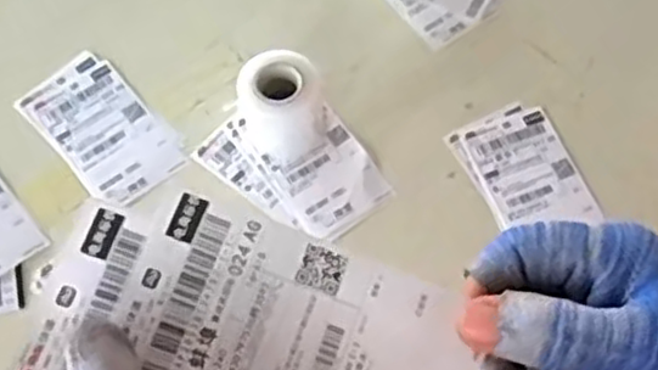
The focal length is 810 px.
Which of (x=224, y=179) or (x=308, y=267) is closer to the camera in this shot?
(x=308, y=267)

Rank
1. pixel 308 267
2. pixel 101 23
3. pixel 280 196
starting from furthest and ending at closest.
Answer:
pixel 101 23, pixel 280 196, pixel 308 267

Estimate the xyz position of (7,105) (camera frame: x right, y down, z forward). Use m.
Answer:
(-0.261, -0.065, 0.676)

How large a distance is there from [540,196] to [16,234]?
403mm

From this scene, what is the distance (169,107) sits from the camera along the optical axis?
675 millimetres

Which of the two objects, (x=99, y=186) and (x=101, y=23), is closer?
(x=99, y=186)

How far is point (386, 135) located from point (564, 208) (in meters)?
0.154

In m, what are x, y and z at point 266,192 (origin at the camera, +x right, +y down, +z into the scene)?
(-0.048, 0.006, 0.641)

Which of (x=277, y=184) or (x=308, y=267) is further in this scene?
(x=277, y=184)

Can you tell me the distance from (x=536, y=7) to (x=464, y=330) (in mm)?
488

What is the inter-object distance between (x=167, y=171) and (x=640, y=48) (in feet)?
1.362

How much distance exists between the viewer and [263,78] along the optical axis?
612 mm

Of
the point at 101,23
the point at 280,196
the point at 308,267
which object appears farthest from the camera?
the point at 101,23

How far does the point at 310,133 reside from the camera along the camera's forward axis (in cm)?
62.8

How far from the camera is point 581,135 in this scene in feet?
2.154

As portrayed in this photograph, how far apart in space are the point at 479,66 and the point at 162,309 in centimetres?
47.0

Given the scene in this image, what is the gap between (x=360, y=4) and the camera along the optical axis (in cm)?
71.7

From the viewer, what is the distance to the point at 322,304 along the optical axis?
0.291 meters

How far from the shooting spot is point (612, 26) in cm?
69.7

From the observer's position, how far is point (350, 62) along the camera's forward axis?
68.6 cm

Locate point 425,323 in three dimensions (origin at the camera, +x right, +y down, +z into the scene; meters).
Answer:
(0.036, 0.051, 0.297)

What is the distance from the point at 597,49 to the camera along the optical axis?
0.688 meters

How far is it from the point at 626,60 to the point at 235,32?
339 millimetres
